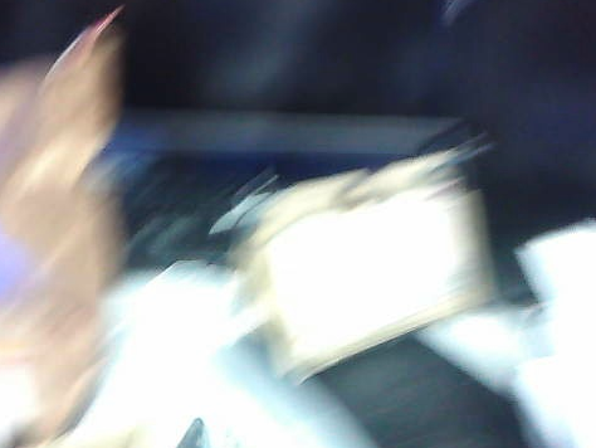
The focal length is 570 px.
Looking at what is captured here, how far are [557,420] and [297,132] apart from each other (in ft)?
1.192

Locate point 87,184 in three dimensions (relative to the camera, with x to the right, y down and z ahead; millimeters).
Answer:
(-144, -27, 382)

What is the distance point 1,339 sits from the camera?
1.324ft

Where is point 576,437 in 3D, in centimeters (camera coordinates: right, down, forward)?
(20.3, 15.5, 43.9)

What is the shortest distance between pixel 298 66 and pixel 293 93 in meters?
0.030

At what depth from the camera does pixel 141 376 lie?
48.6 cm

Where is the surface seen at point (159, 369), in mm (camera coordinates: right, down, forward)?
(-120, 126, 494)

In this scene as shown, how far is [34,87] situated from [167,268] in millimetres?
272

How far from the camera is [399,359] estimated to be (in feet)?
1.686

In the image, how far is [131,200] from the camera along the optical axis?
2.191 ft

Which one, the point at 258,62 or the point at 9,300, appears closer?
the point at 9,300

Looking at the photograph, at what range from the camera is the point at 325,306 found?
493 millimetres

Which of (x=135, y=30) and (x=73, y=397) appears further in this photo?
(x=135, y=30)

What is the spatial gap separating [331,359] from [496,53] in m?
0.312

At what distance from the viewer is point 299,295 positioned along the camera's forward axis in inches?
19.06

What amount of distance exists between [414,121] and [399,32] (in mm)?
97

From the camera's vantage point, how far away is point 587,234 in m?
0.476

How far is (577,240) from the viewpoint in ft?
1.541

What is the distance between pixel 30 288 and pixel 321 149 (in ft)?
1.131

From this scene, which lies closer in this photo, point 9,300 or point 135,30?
point 9,300

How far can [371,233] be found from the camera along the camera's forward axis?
1.661 ft
